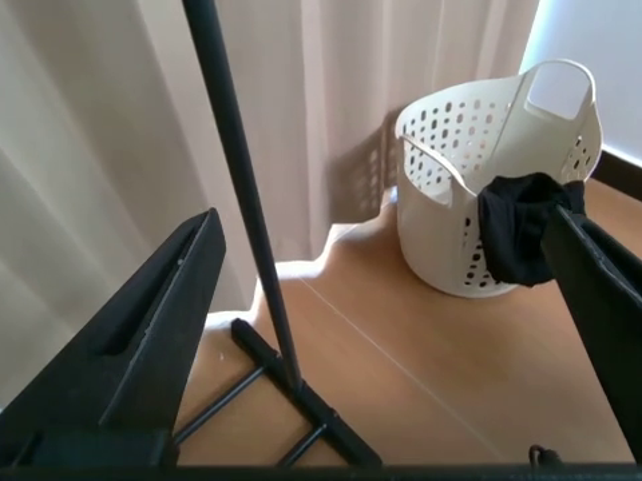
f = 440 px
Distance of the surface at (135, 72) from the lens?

54 centimetres.

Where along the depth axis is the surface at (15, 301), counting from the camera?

62 centimetres.

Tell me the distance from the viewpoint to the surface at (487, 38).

104 centimetres.

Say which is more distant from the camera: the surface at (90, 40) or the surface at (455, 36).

The surface at (455, 36).

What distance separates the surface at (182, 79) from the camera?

58 centimetres.

